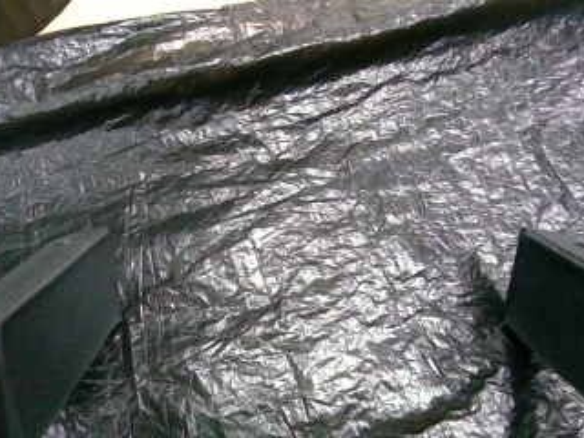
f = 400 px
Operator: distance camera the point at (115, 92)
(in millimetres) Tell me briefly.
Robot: I'd estimate 122 millimetres.
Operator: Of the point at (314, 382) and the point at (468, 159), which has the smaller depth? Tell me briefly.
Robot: The point at (314, 382) is nearer the lens.
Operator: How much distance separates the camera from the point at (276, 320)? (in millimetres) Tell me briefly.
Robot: Maybe 97 millimetres.
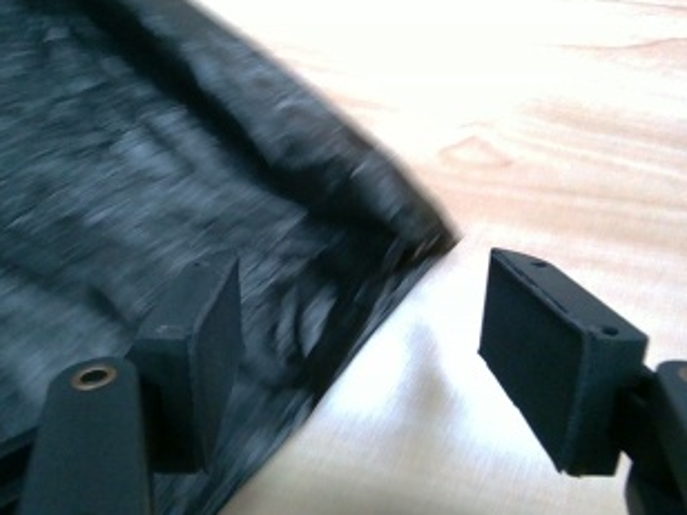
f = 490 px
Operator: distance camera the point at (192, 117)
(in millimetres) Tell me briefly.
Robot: I'd estimate 136 millimetres.
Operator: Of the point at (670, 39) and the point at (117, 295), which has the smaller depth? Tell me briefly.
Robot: The point at (117, 295) is nearer the lens.
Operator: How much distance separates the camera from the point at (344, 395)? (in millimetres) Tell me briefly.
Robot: Maybe 118 millimetres.
